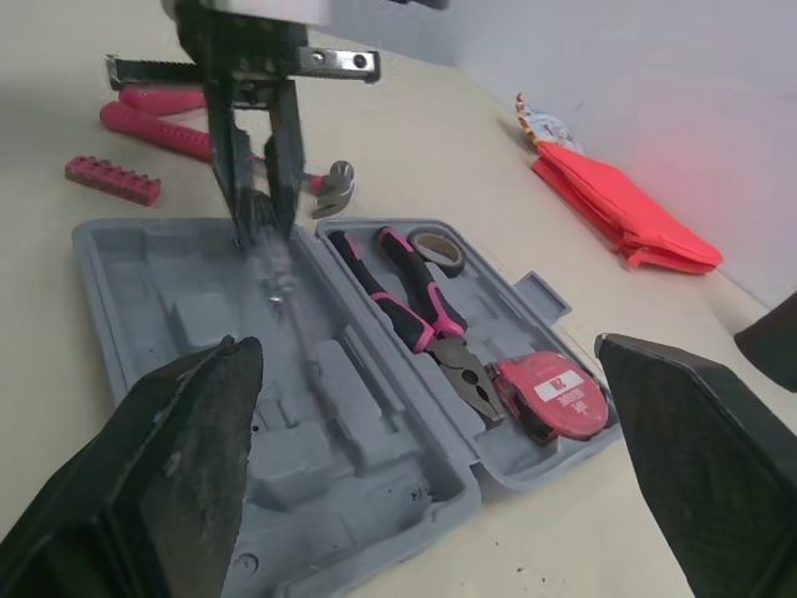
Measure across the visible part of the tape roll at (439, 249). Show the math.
Real size ≈ 4.2 cm
Edges: (416, 232), (462, 266)
Apparent size = √((462 - 416)² + (266 - 232)²) = 57 px
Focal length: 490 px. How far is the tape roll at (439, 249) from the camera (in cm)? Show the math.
Distance = focal length · real size / apparent size = 490 · 4.2 / 57 = 36.1 cm
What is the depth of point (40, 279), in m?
0.207
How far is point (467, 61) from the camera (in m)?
0.883
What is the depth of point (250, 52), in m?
0.198
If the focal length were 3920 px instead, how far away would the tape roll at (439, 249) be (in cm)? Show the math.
Distance = focal length · real size / apparent size = 3920 · 4.2 / 57 = 288.8 cm
